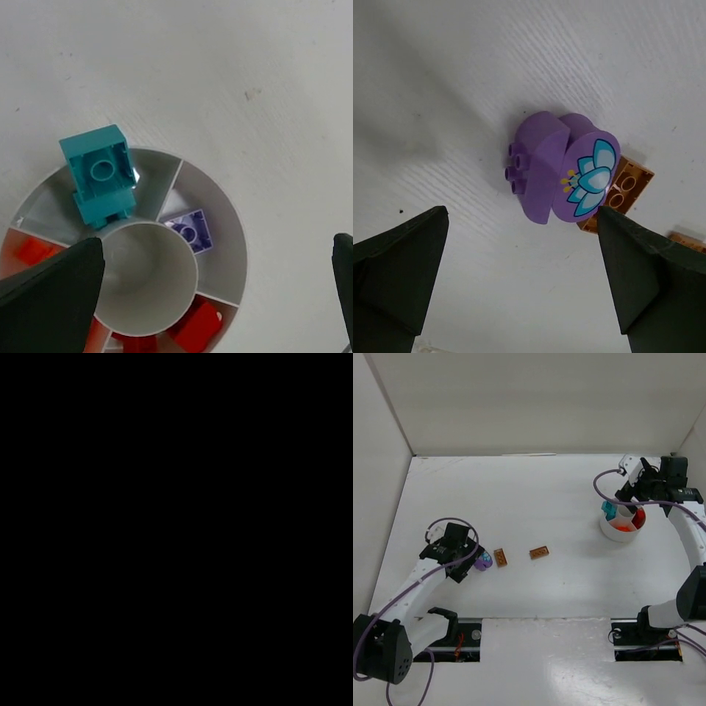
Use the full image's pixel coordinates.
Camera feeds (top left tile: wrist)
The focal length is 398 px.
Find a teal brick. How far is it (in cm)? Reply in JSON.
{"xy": [100, 174], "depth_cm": 21.6}
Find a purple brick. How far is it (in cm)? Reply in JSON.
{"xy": [189, 229], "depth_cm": 29.5}
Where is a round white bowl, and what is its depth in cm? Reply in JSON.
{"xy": [228, 252], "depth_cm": 28.0}
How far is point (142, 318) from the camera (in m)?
0.23
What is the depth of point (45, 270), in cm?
10.8
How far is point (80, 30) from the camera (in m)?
0.31
